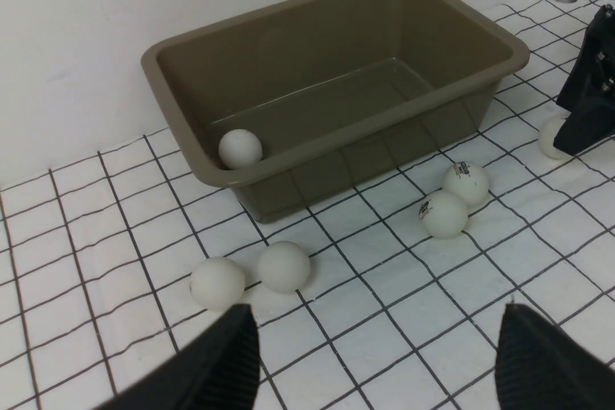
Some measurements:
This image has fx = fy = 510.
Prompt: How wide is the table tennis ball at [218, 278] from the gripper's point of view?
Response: Best guess: 3.8 centimeters.

